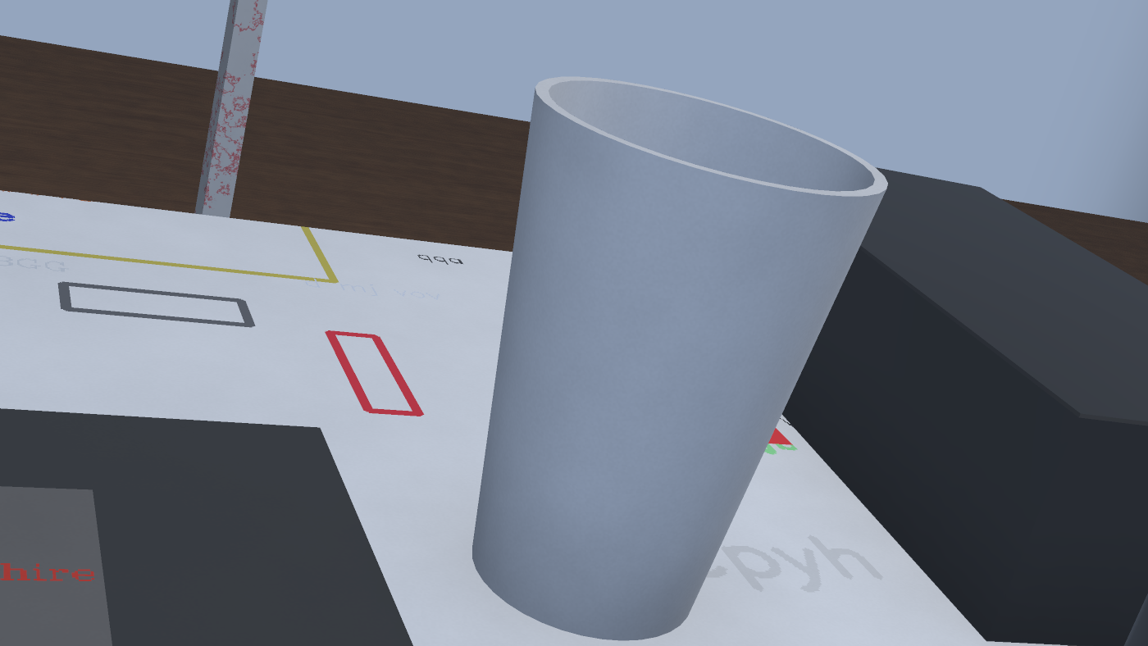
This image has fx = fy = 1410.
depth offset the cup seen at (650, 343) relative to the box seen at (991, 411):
-8.7 cm
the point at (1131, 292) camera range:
48.5 cm
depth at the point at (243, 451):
36.3 cm
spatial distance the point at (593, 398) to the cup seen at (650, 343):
1.9 cm
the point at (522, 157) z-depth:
455.4 cm
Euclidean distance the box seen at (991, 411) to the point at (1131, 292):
13.9 cm
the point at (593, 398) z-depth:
29.8 cm
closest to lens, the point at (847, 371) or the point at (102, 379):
the point at (102, 379)
